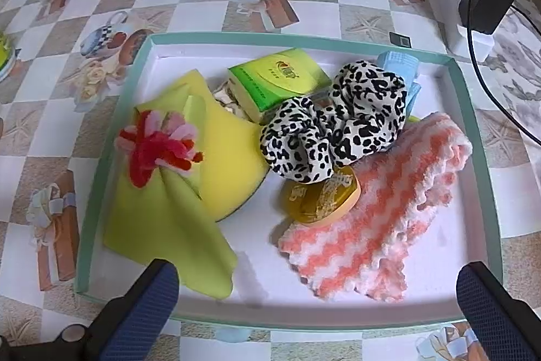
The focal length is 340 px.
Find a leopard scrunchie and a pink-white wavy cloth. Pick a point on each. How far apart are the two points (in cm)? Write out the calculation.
Leopard scrunchie: at (336, 121), depth ≈ 20.1 cm
Pink-white wavy cloth: at (380, 211), depth ≈ 21.3 cm
Difference in the image plane ≈ 6.4 cm
Depth difference = 21.3 − 20.1 = 1.2 cm
Straight-line distance = √(difference in the image plane² + depth difference²) = √(6.4² + 1.2²) = 6.5 cm
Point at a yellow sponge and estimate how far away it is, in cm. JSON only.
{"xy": [227, 140], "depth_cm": 21.3}
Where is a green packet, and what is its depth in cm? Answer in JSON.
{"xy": [279, 83], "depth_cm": 23.0}
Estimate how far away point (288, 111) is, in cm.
20.1
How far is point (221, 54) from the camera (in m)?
0.298
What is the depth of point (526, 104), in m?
0.328
